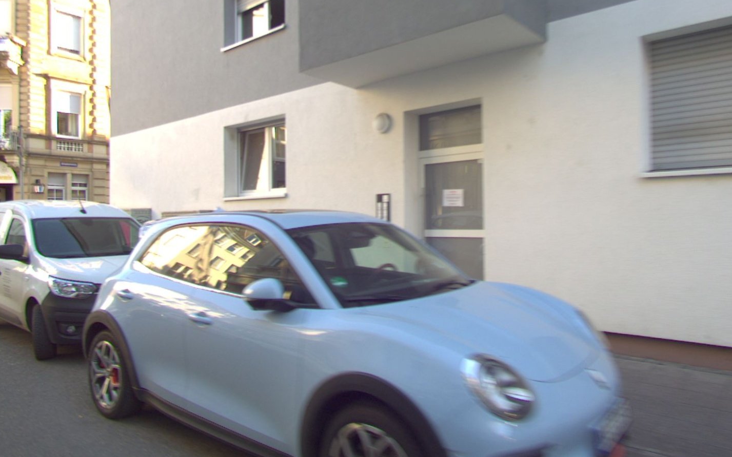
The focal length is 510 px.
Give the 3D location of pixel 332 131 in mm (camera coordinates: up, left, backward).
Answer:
(1399, 499, -7584)

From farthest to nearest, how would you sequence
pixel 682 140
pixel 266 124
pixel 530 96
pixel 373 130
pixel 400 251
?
1. pixel 266 124
2. pixel 373 130
3. pixel 530 96
4. pixel 682 140
5. pixel 400 251

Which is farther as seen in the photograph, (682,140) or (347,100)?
(347,100)

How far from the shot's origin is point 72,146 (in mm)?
24570

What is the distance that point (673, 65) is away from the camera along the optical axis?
485cm

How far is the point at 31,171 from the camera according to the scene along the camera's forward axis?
76.6 feet

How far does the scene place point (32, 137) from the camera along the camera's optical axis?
23.3 metres

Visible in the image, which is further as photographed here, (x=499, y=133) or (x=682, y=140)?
(x=499, y=133)

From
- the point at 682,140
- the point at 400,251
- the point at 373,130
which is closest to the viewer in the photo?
the point at 400,251

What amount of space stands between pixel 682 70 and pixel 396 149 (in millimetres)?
3341

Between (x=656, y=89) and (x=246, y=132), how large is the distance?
23.2 ft

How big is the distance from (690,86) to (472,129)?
2.38 meters

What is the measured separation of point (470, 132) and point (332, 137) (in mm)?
2187

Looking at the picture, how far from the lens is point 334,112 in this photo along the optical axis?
756 centimetres

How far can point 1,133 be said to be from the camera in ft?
77.2

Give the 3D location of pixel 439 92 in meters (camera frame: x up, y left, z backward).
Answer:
(1.64, -0.92, -6.30)

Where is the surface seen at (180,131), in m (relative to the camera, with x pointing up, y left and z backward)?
(1.92, 3.76, -10.51)

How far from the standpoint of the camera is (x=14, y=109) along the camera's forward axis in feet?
76.0

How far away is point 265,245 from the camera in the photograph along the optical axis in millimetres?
3076

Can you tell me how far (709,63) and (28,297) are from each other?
7275 millimetres

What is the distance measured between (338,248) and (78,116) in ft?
86.5

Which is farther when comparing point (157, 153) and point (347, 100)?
point (157, 153)

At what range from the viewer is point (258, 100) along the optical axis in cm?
875
